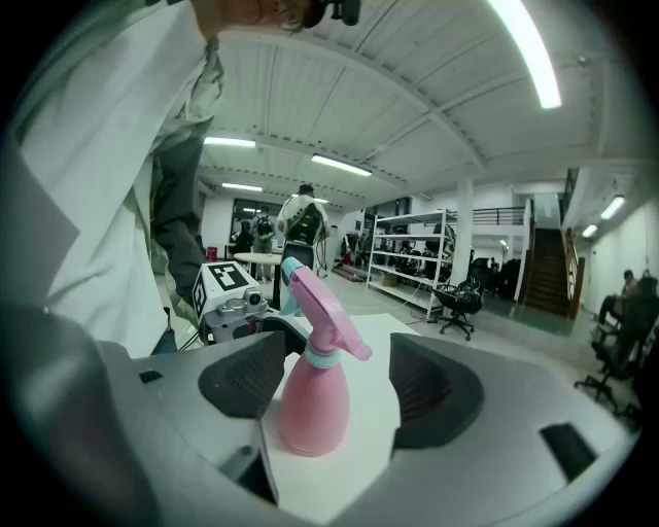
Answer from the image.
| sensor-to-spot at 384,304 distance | 2.96 metres |
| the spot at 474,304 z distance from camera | 1.64 metres |
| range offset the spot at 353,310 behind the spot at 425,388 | 2.60 metres |
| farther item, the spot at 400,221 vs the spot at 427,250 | the spot at 400,221 |
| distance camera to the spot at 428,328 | 2.05 metres |
